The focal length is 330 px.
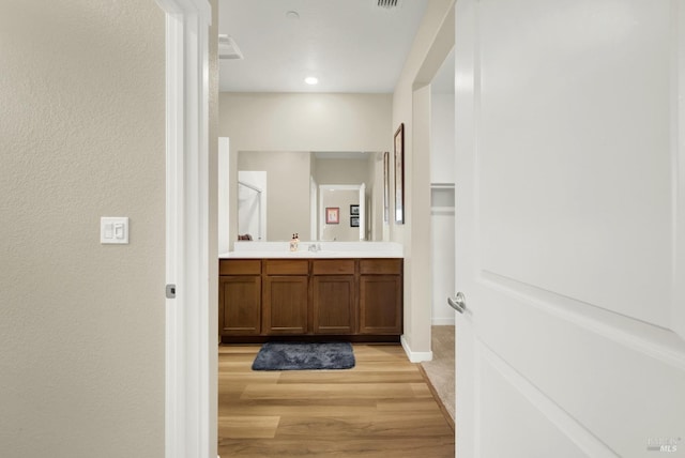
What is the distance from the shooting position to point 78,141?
1.28 m

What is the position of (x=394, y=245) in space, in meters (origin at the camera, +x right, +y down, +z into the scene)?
(0.53, 0.17, 3.39)

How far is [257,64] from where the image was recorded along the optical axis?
9.91 feet

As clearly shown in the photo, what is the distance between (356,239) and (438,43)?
2114mm

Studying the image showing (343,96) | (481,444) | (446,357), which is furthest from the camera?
(343,96)

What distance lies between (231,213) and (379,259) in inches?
66.5

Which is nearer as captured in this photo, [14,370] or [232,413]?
[14,370]

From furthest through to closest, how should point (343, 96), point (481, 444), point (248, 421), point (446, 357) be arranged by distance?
1. point (343, 96)
2. point (446, 357)
3. point (248, 421)
4. point (481, 444)

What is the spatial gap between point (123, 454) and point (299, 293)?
195 cm

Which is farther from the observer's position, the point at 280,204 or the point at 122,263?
the point at 280,204

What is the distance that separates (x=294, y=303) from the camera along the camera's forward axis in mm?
3148

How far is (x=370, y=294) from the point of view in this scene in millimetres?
3154

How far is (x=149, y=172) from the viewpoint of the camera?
127cm

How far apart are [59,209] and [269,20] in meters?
1.88

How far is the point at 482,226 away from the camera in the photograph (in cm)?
99

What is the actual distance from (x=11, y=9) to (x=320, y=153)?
2.60m

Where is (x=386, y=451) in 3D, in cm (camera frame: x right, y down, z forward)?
(22, 111, 165)

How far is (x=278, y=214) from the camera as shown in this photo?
3.67 metres

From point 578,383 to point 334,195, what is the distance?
3.18 meters

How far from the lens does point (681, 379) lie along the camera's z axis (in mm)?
433

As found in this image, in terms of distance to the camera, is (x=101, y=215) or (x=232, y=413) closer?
(x=101, y=215)

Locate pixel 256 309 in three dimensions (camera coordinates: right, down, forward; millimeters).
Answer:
(-816, 765, 3143)

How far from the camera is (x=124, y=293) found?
126 centimetres
